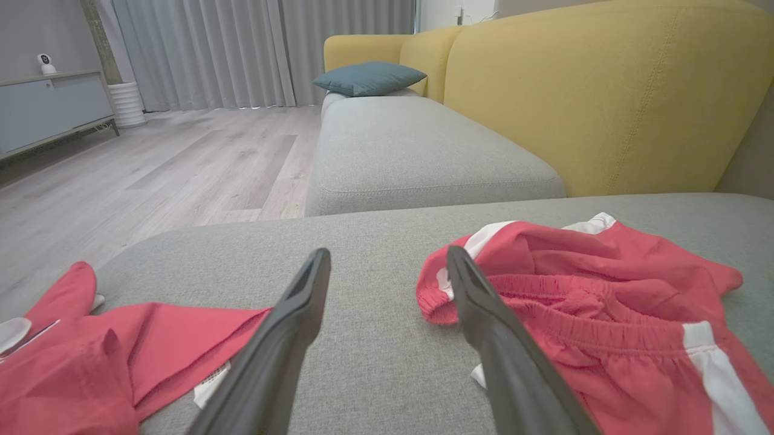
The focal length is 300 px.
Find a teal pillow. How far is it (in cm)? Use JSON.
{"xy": [369, 77], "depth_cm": 153.9}
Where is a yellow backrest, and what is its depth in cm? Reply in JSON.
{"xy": [604, 91], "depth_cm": 56.6}
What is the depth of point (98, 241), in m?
1.02
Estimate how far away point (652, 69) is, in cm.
49.0
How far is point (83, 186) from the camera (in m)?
1.44
